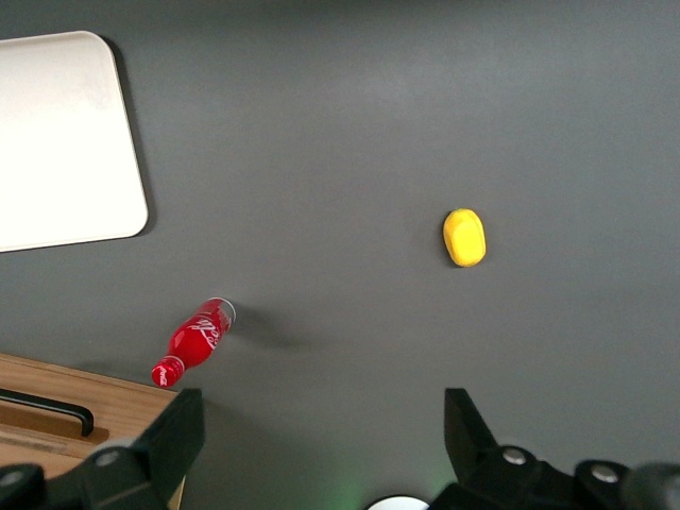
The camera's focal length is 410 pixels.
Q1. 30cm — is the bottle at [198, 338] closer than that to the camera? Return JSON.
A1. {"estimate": false}

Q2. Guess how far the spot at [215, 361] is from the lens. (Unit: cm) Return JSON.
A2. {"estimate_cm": 62.1}

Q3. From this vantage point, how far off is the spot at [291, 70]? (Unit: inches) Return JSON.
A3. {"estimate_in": 21.2}

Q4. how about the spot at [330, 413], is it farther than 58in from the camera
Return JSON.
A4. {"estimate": false}

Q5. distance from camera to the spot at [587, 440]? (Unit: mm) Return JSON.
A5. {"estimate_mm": 664}

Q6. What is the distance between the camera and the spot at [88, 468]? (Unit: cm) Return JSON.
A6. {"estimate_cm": 9.3}

